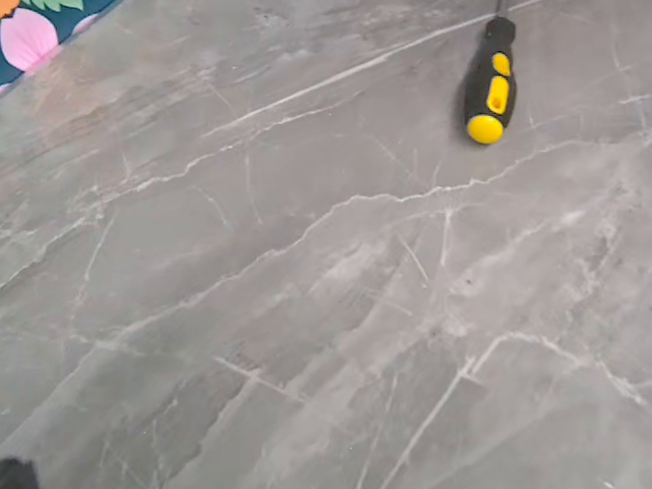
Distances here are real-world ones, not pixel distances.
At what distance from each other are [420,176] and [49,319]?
0.21m

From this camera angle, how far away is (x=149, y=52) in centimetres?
47.9

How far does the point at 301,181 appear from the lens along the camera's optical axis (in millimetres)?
372

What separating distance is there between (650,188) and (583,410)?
0.11 meters

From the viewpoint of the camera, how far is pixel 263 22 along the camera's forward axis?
46.2 cm

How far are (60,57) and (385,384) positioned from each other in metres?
0.36

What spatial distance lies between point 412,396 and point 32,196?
0.894ft

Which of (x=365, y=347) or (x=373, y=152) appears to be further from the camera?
(x=373, y=152)

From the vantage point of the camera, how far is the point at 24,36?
0.52 metres

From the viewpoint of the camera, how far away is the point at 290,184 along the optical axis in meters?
0.37

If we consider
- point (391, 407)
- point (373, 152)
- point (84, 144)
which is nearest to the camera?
point (391, 407)

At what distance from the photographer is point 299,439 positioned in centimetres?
29.6

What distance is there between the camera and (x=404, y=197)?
345mm

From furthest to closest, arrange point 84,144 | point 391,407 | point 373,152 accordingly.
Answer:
point 84,144, point 373,152, point 391,407

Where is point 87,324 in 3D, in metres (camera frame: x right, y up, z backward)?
(-0.120, -0.035, -0.361)

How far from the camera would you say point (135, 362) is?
1.115 ft

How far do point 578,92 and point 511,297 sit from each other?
124mm

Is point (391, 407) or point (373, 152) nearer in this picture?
point (391, 407)

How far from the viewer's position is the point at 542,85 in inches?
14.07

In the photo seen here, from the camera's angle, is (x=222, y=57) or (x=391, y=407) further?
(x=222, y=57)

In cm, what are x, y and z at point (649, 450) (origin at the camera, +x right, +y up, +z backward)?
(12.1, -7.0, -25.3)

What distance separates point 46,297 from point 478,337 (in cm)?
23.2

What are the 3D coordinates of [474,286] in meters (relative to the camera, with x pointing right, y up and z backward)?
(0.069, -0.016, -0.308)
